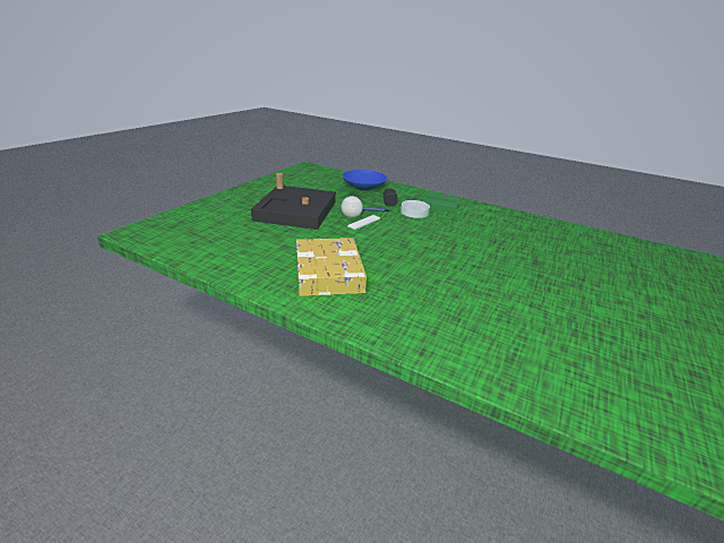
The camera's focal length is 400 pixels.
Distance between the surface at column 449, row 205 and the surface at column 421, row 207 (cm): 8.0cm
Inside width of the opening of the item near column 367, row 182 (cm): 13.7cm
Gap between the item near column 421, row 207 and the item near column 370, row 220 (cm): 7.8cm
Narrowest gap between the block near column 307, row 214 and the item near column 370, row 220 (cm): 6.8cm
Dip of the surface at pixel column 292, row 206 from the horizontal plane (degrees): 0 degrees
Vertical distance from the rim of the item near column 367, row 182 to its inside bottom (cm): 3.2cm
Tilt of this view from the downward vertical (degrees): 59 degrees
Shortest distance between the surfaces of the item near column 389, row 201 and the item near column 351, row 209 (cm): 10.0cm
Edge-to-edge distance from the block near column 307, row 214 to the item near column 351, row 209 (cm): 3.6cm
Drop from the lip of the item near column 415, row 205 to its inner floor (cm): 1.8cm
